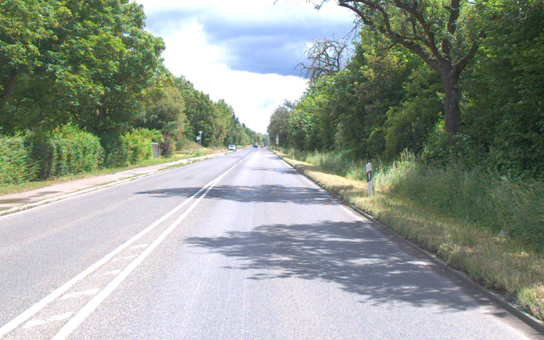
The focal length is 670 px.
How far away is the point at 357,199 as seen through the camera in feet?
57.1

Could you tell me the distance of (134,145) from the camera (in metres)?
51.3

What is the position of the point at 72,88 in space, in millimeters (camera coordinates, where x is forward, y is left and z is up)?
(28270, 8468, 3321)

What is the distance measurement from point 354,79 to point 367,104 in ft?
5.99

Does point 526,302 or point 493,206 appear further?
point 493,206

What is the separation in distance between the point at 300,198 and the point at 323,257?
35.3ft

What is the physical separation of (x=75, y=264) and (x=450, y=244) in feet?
16.6

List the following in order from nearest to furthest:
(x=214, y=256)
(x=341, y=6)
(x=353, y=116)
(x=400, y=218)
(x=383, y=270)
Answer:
(x=383, y=270)
(x=214, y=256)
(x=400, y=218)
(x=341, y=6)
(x=353, y=116)

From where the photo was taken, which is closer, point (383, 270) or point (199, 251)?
point (383, 270)

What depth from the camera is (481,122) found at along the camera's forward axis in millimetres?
20714

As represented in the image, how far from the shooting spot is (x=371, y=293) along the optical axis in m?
7.22

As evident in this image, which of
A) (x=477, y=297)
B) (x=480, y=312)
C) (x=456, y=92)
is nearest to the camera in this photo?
(x=480, y=312)

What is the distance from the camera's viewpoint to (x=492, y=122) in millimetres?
19773

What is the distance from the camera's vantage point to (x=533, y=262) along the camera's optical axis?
802cm

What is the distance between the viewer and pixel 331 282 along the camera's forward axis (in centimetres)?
769

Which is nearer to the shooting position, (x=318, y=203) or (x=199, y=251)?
(x=199, y=251)

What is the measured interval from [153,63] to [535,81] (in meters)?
31.6

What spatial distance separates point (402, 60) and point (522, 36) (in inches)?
850

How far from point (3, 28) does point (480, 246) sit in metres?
18.6

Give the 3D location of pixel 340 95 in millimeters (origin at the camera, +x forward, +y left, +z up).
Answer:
(38599, -3996, 4107)

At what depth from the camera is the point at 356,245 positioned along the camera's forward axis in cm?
1077

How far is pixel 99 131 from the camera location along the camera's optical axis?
45.3m

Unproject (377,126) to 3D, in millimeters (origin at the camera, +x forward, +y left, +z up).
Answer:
(34770, -5480, 2158)
